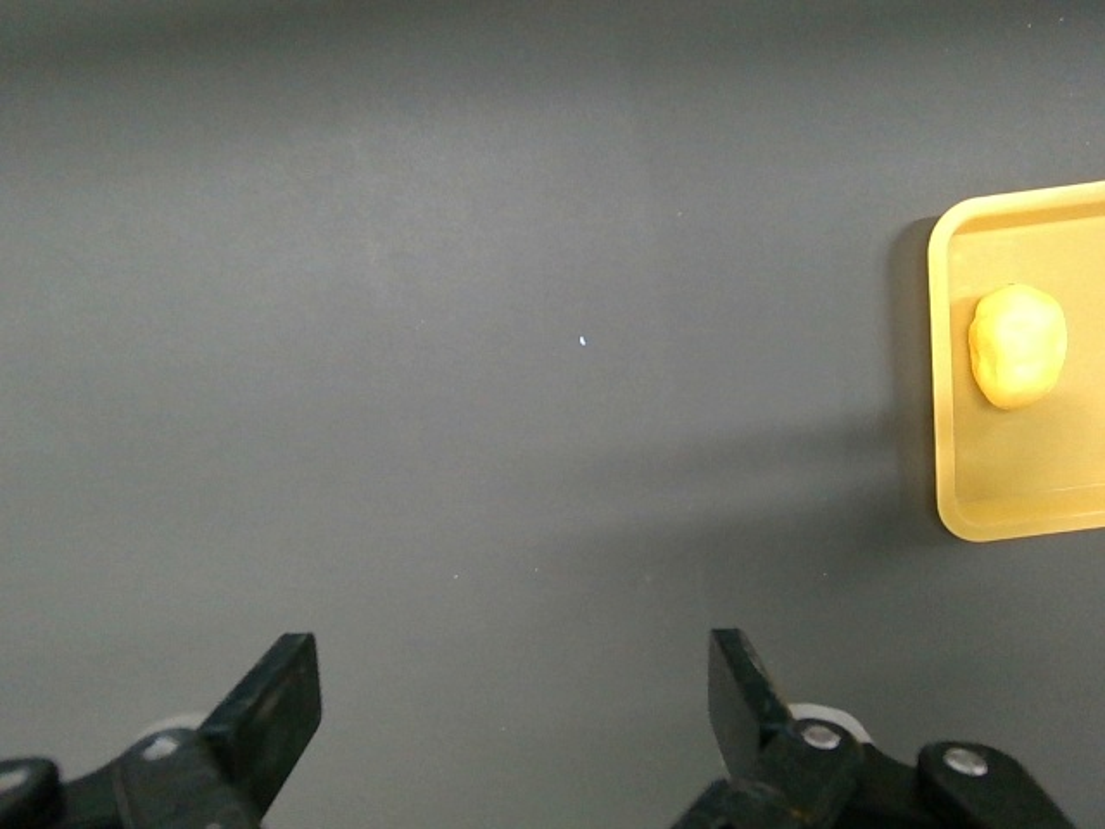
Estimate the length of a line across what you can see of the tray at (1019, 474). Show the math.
Physical size ≈ 26.2 cm
Edges: (1016, 194), (1016, 536)
Apparent size = 536 - 194 = 342 px
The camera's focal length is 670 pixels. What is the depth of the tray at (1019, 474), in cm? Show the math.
Depth = focal length × physical size / apparent size = 670 × 26.2 / 342 = 51.3 cm
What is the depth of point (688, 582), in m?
0.556
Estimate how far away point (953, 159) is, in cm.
50.3
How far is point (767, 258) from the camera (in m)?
0.514
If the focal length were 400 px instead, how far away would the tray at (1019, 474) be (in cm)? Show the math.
Depth = focal length × physical size / apparent size = 400 × 26.2 / 342 = 30.6 cm
